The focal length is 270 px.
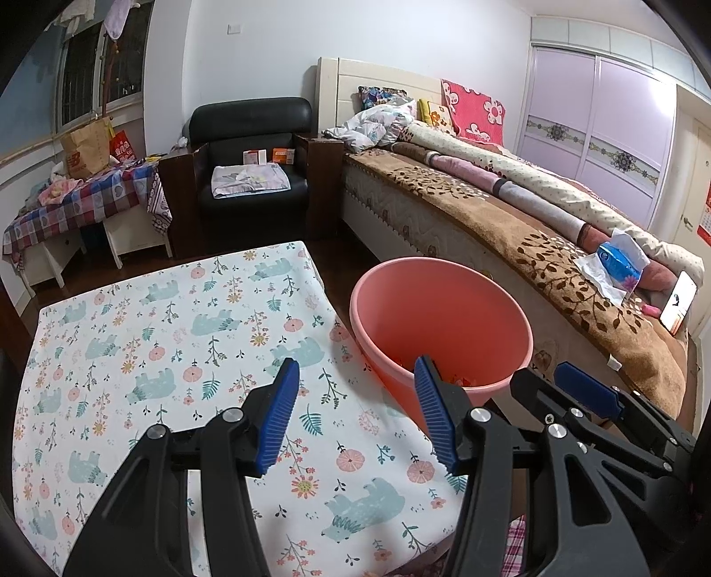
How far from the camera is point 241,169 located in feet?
4.042

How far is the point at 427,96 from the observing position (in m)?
1.684

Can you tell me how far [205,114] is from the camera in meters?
1.238

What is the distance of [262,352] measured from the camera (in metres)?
0.277

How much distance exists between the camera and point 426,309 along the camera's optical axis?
41.9cm

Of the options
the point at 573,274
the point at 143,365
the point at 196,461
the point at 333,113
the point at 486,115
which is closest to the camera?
the point at 196,461

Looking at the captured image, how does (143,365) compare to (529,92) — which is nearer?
(143,365)

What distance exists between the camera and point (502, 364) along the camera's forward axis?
12.60 inches

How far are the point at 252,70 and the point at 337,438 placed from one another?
2053 mm

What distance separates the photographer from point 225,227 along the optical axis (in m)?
1.201

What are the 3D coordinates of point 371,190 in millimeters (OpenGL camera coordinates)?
(66, 440, -1115)

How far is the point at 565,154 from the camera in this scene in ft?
6.287

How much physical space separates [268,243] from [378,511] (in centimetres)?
135.9

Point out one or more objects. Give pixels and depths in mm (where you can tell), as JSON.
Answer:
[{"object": "black armchair", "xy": [253, 208], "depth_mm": 1166}, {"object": "bed", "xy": [511, 230], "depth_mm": 598}, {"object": "checked side table", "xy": [76, 200]}, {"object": "floral bear-print cloth", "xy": [156, 355], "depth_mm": 249}, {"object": "pink bin", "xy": [439, 328], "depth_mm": 432}]

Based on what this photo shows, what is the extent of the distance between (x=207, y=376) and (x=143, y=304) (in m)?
0.177

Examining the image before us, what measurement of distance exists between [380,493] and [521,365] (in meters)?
0.189

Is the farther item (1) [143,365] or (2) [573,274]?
(2) [573,274]

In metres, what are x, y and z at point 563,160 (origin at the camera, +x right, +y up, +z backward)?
(2.131, 1.367, -1.954)
